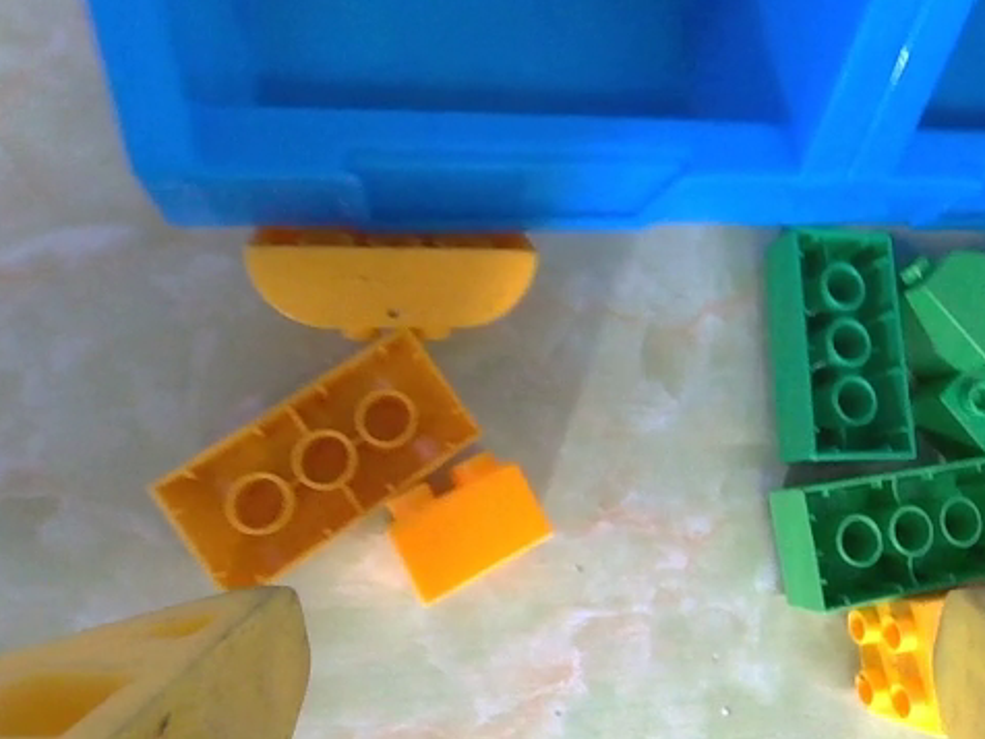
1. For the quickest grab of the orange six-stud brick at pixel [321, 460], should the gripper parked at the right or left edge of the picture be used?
left
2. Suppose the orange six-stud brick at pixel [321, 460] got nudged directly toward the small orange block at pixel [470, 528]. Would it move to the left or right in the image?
right
